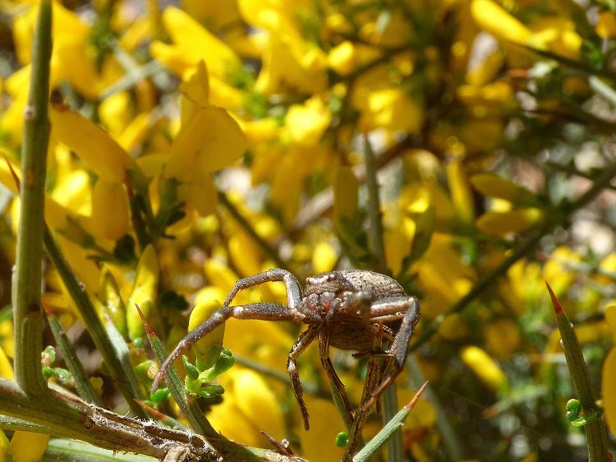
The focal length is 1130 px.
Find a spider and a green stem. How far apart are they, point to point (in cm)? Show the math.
Spider: pixel (325, 320), depth ≈ 6.4 cm
Green stem: pixel (583, 391), depth ≈ 6.5 cm
Difference in the image plane ≈ 1.6 cm
Depth difference = 6.5 - 6.4 = 0.1 cm
Distance = sqrt(difference in the image plane^2 + depth difference^2) = sqrt(1.6^2 + 0.1^2) = 1.6 cm
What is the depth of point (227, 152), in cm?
8.4
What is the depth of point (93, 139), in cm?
8.4
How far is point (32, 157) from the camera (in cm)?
5.2
